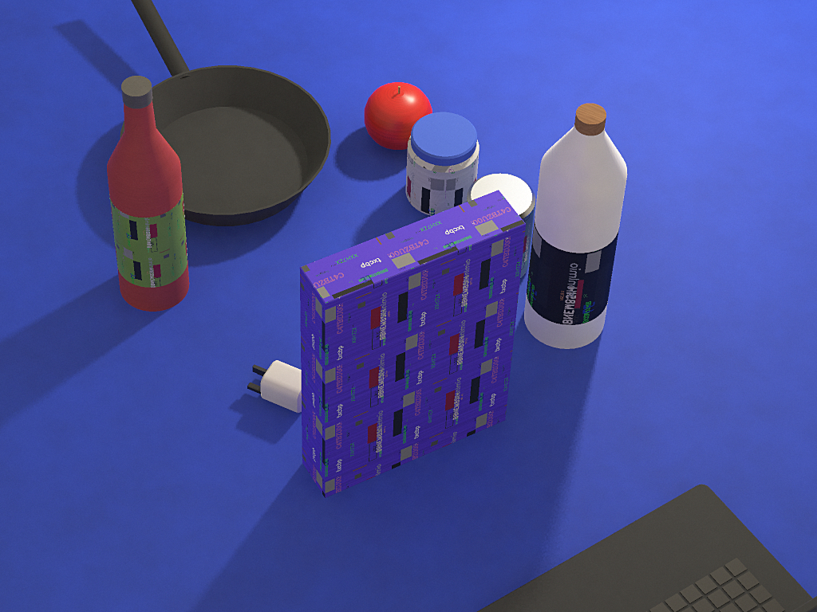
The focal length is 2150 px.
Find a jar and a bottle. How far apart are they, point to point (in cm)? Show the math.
Jar: pixel (440, 162), depth ≈ 237.2 cm
Bottle: pixel (147, 207), depth ≈ 221.4 cm
Difference across the image ≈ 30.9 cm
Depth difference = 237.2 - 221.4 = 15.8 cm
Distance = √(difference across the image² + depth difference²) = √(30.9² + 15.8²) = 34.7 cm
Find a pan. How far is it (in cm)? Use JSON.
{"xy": [235, 134], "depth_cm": 251.3}
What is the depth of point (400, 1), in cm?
267.7
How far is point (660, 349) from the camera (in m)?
2.325
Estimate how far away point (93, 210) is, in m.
2.433
